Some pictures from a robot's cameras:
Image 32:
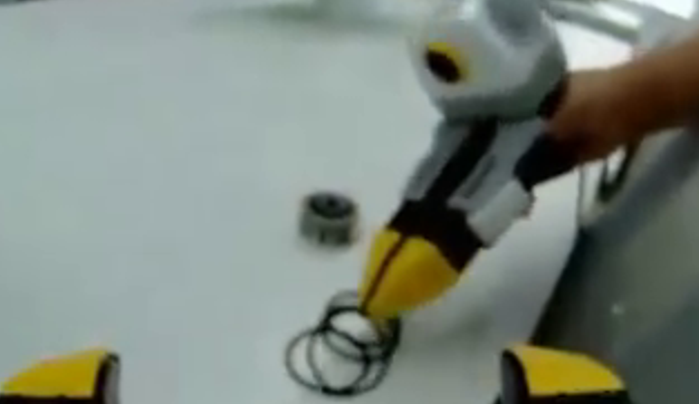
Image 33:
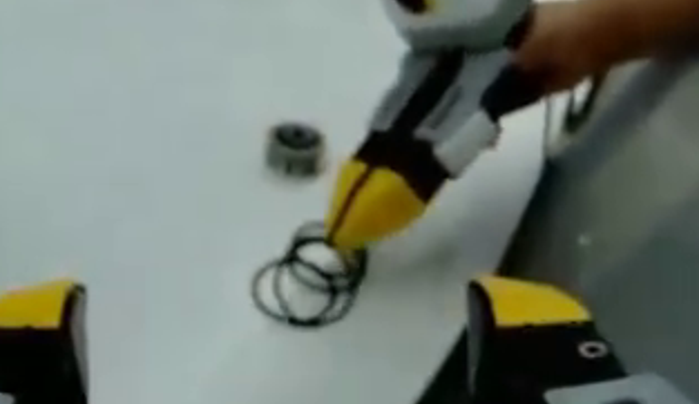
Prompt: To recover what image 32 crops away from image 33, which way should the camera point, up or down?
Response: down

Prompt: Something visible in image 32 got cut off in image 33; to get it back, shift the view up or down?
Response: up

